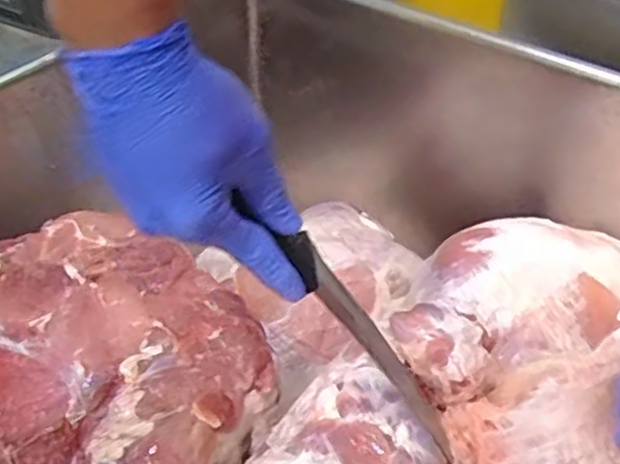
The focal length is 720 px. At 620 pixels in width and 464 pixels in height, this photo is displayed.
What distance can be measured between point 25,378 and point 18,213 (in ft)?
0.797

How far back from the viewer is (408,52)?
2.958 feet

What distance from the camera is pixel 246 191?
0.375m

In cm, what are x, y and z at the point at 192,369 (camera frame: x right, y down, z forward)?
(-9.6, 11.3, 58.6)

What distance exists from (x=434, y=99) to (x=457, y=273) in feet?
1.139

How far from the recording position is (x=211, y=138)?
1.140 feet

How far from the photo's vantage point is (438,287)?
0.664 meters

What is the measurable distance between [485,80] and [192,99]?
55.6cm

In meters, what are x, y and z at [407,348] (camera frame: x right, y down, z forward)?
(0.070, 0.084, 0.517)

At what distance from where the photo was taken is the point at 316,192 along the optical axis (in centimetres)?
99.3

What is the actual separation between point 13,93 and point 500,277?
0.479 meters

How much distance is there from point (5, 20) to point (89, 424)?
2.097 meters

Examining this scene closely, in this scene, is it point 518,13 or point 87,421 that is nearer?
point 87,421

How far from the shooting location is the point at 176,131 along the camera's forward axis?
1.115ft

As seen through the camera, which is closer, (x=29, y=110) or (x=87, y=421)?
(x=87, y=421)

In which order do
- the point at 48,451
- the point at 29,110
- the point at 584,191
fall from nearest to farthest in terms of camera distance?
the point at 48,451 < the point at 29,110 < the point at 584,191

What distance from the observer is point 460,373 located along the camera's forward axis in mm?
504

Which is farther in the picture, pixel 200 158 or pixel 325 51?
pixel 325 51

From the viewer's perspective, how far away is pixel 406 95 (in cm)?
94.0

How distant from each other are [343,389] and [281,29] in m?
0.514

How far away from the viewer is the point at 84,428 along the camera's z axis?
1.783 feet

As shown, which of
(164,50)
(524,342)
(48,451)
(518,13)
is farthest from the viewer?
(518,13)

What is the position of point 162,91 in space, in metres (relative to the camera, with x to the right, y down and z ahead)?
(-0.067, -0.063, 0.330)
